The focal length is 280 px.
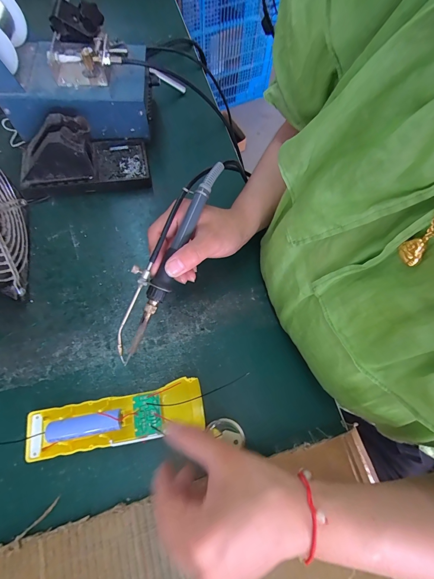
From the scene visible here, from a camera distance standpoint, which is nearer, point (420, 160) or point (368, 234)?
point (420, 160)

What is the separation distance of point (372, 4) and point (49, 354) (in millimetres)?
397

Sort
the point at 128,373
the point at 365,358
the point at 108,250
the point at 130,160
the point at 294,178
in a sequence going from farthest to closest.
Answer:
the point at 130,160 → the point at 108,250 → the point at 128,373 → the point at 294,178 → the point at 365,358

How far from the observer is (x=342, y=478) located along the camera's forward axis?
0.894ft

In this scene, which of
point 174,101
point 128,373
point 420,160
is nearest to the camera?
point 420,160

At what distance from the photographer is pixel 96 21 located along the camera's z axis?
0.373 metres

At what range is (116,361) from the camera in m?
0.305

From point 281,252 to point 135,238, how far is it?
191mm

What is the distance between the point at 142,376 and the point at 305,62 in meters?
0.332

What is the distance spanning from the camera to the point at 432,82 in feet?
0.519

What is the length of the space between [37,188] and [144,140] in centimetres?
16.1

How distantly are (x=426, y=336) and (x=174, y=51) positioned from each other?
598 millimetres

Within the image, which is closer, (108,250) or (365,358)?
(365,358)

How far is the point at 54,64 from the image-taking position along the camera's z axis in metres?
0.346

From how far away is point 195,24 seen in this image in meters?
1.118

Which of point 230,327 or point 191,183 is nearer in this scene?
point 191,183

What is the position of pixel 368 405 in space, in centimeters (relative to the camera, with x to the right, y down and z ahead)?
(12.7, 9.8, 23.3)

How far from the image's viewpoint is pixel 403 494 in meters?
0.208

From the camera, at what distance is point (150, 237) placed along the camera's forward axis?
270 millimetres

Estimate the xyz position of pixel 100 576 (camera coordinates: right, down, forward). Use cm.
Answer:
(-9.8, 24.0, 23.3)

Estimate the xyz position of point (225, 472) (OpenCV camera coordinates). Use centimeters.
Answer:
(0.6, 13.2, 20.0)

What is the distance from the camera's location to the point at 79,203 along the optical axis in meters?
0.372

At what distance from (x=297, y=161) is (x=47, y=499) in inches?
14.88
